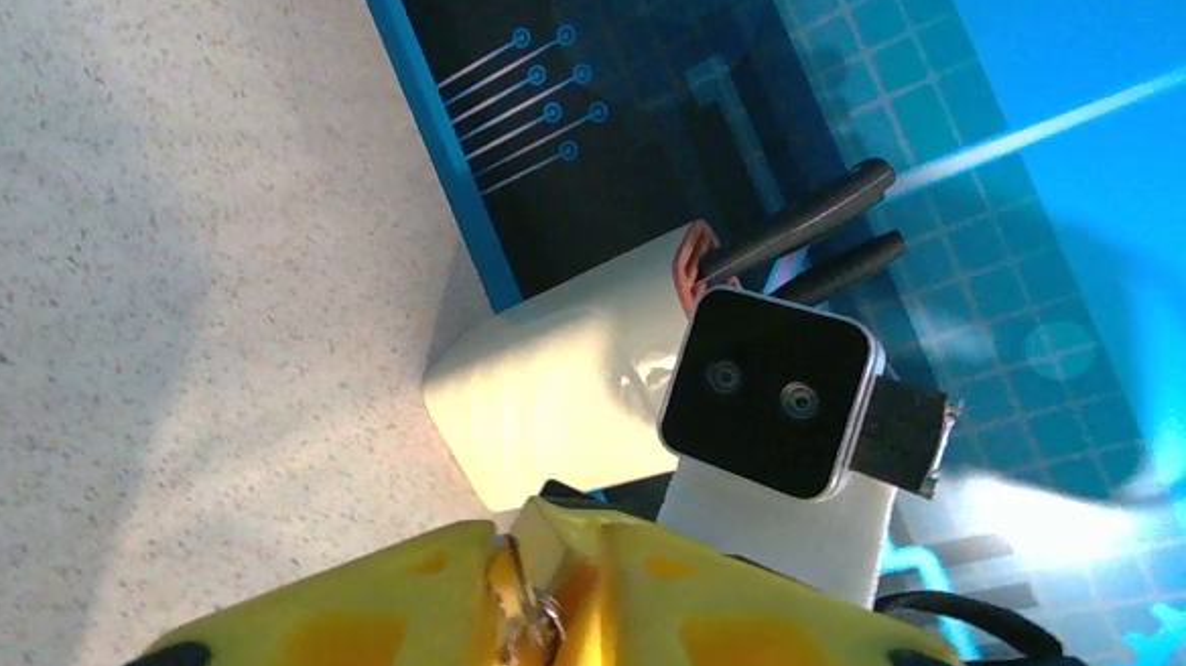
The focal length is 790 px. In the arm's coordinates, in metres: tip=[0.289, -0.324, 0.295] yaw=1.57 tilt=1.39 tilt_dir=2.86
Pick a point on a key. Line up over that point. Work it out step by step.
Key: at (520, 652)
Spot straight below the gripper: (518, 573)
Gap right in the image ≈ 0.005 m
Gap up in the image ≈ -0.007 m
Image right, in the arm's axes = (cos(yaw), sin(yaw)) = (cos(1.57), sin(1.57)) = (0.001, 1.000)
Image up, in the arm's axes = (-sin(yaw), cos(yaw)) = (-1.000, 0.001)
Move = gap right × image right + gap up × image up = 0.005 × (0.001, 1.000) + (-0.007) × (-1.000, 0.001) = (0.007, 0.005) m
Goal = tip + move = (0.289, -0.324) + (0.007, 0.005) = (0.296, -0.319) m
Length of the move = √(0.007² + 0.005²) = 0.009 m
Lined up before the move (within 0.02 m)? 0.009 < 0.02, so yes
